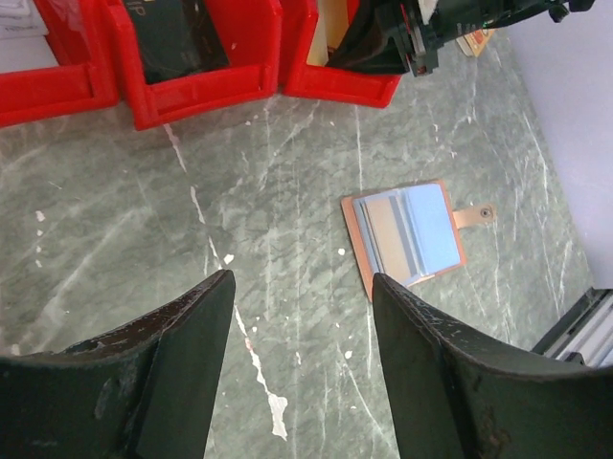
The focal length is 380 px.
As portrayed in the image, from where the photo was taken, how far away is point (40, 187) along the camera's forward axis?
0.241m

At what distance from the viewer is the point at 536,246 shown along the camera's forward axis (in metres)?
0.547

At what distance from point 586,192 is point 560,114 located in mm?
139

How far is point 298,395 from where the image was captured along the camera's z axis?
31.0 cm

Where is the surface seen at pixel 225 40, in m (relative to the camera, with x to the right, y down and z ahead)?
(-0.068, -0.163, 0.316)

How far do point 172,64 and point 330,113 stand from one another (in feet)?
0.519

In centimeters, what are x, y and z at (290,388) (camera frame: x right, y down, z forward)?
(-1.2, 12.9, 30.8)

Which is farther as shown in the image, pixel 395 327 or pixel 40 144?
pixel 40 144

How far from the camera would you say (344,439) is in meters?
0.326

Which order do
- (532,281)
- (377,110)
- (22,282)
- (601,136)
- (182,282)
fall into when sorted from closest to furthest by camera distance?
1. (22,282)
2. (182,282)
3. (377,110)
4. (532,281)
5. (601,136)

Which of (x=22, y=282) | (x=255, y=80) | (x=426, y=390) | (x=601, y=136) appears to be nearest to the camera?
(x=426, y=390)

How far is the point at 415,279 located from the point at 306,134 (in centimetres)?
18.5

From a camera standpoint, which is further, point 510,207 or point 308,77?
point 510,207

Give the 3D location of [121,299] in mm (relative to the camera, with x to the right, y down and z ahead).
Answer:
(-126, 46, 255)

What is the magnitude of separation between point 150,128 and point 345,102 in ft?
0.665

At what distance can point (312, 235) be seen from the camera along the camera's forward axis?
1.132ft

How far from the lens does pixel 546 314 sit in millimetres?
529

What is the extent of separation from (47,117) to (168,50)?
0.353ft

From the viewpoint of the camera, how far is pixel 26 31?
0.797 feet

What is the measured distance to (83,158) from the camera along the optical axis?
0.258 metres

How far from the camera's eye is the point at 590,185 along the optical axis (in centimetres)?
61.8

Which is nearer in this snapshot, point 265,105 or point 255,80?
point 255,80

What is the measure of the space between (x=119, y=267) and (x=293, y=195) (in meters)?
0.156
